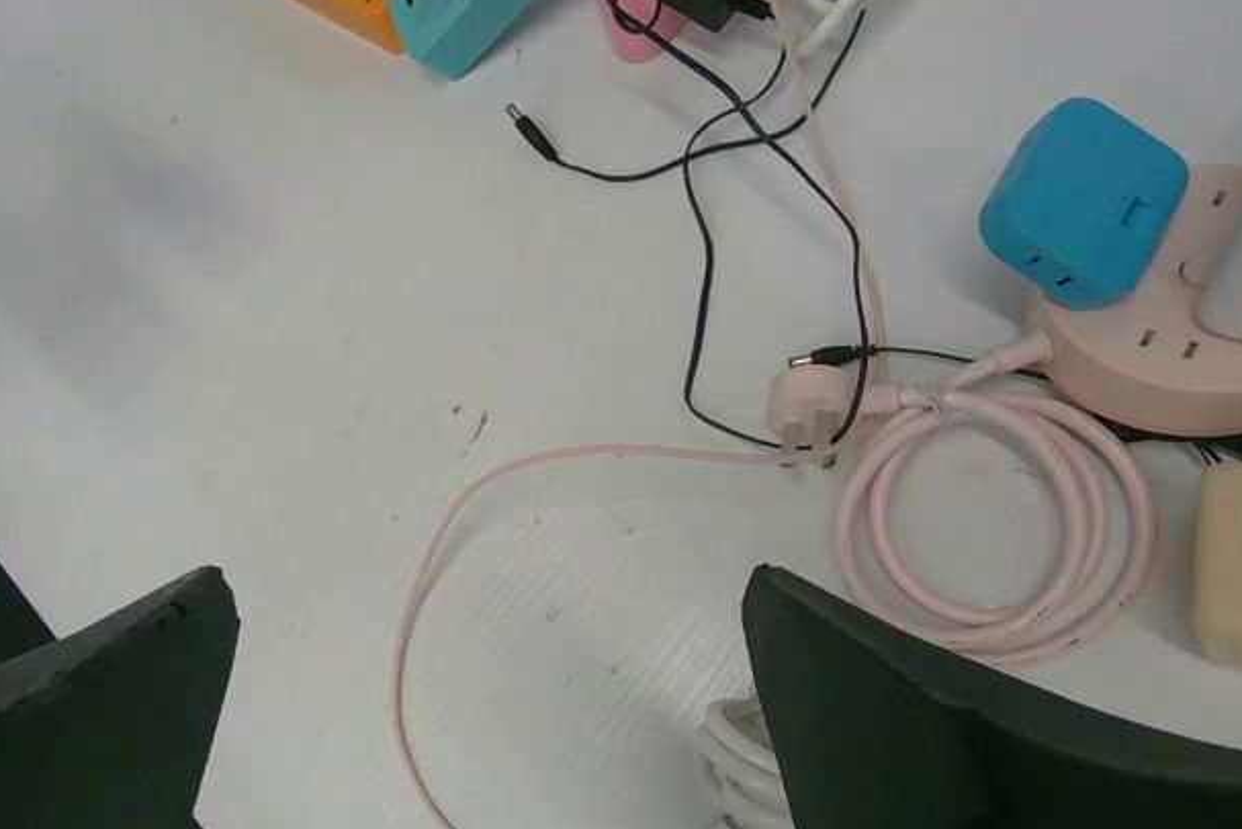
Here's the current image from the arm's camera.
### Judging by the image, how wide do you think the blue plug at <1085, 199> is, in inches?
About 2.2in

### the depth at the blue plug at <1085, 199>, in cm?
About 30.0cm

